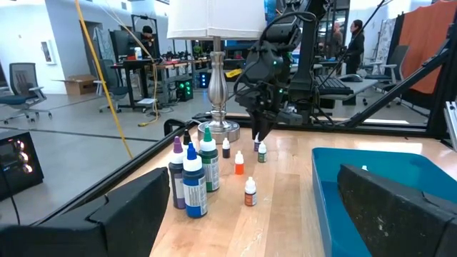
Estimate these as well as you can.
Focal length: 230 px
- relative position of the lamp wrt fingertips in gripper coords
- The move is 4.0 cm to the left, 10.6 cm up and 42.5 cm forward.
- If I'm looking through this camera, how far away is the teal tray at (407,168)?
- 39.0 cm.
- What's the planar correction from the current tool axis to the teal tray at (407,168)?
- The in-plane displacement from the gripper axis to the teal tray at (407,168) amounts to 29.1 cm to the right and 13.8 cm down.
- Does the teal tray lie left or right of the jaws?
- That's right.
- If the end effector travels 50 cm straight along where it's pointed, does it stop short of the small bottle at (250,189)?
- No
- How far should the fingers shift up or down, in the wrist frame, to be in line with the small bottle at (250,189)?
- Go 16.6 cm down.
